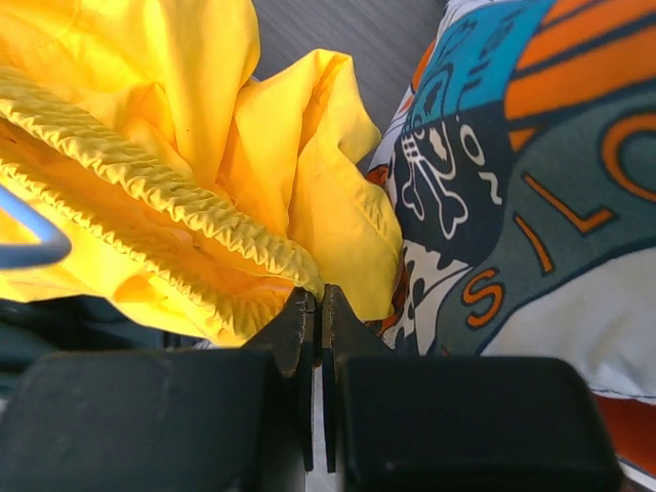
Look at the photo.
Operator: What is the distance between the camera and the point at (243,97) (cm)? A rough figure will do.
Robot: 21 cm
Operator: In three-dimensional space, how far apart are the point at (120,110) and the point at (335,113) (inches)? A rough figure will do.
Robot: 4 in
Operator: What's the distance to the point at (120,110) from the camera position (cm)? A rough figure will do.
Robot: 18 cm
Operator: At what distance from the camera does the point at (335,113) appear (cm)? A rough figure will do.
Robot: 19 cm
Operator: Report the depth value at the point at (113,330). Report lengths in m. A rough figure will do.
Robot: 0.29 m
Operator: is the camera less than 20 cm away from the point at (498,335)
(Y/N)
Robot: Y
